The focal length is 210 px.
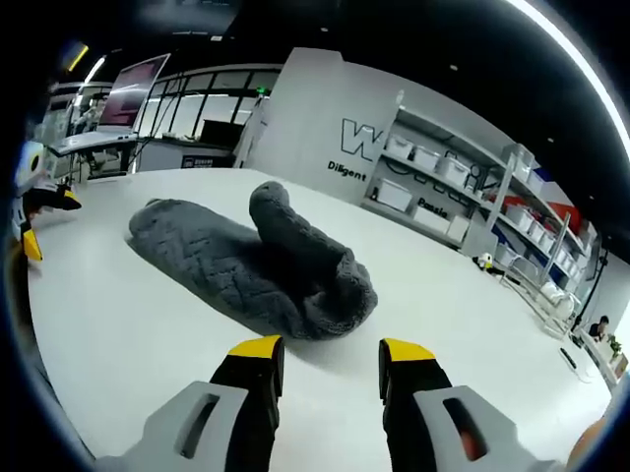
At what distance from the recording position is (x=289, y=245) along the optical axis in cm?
19.3

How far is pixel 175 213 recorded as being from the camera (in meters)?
0.226

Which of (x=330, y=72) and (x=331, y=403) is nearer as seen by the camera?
(x=331, y=403)

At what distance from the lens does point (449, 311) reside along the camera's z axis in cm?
33.7

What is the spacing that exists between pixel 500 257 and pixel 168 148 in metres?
4.166

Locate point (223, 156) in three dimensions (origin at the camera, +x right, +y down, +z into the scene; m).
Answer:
(-1.303, -1.122, 2.261)

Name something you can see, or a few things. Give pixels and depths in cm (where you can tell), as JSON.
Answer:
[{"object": "grey quilted towel", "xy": [256, 265], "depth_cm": 20.0}, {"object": "white table", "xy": [118, 334]}, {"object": "monitor", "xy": [129, 88]}]

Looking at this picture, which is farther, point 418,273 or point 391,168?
point 391,168

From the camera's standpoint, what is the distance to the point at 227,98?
294.7cm

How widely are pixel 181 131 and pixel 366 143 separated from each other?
395.6 cm

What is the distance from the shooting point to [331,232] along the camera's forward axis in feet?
1.715

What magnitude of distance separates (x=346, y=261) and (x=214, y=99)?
463.5cm

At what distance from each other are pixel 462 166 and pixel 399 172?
0.872 meters

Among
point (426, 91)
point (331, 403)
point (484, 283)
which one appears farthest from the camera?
point (426, 91)

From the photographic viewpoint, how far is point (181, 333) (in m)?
0.134

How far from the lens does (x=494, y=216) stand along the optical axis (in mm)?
1775

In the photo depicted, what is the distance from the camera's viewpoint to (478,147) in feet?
5.452

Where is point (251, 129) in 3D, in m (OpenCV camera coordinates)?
(-0.939, -1.456, 2.216)
